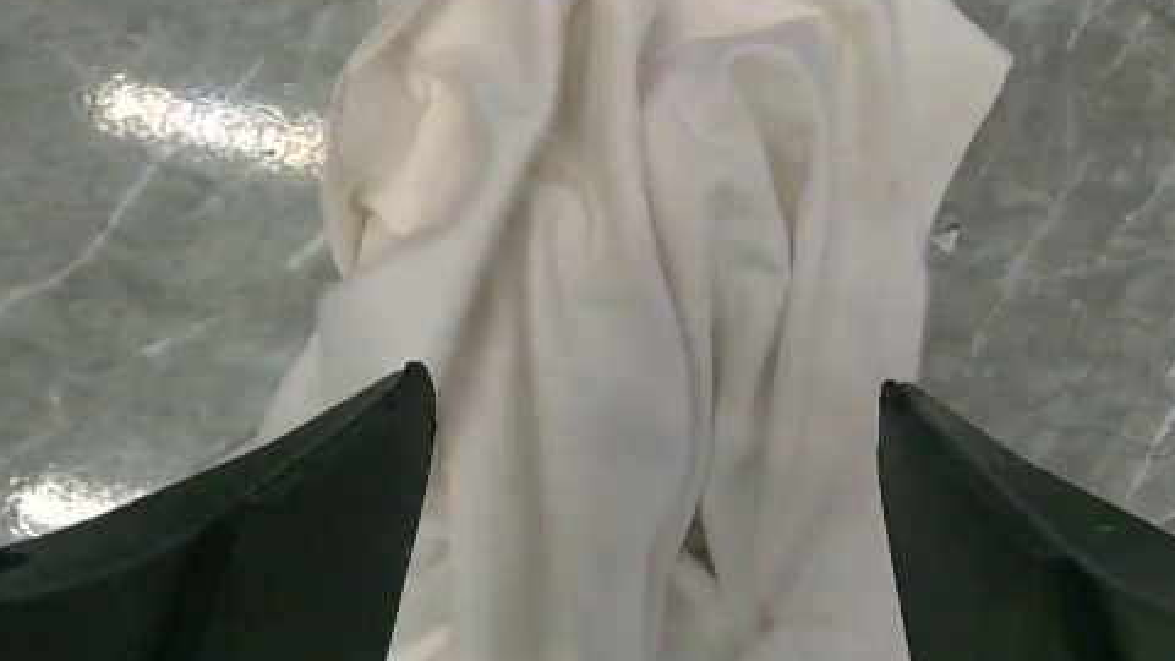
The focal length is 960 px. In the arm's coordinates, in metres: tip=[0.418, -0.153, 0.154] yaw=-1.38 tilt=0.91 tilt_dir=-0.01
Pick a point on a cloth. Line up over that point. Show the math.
Cloth: at (654, 130)
Spot straight below the gripper: (577, 357)
Offset right in the image: about 0.018 m
Offset up in the image: about 0.057 m
Image right, in the arm's axes = (cos(yaw), sin(yaw)) = (cos(-1.38), sin(-1.38)) = (0.190, -0.982)
Image up, in the arm's axes = (-sin(yaw), cos(yaw)) = (0.982, 0.190)
Move = offset right * image right + offset up * image up = 0.018 * (0.190, -0.982) + 0.057 * (0.982, 0.190) = (0.059, -0.007) m
New position = tip + move = (0.418, -0.153) + (0.059, -0.007) = (0.477, -0.160) m
Distance to move = sqrt(0.059^2 + (-0.007)^2) = 0.059 m
Already lined up (within 0.02 m)? 0.059 >= 0.02, so no
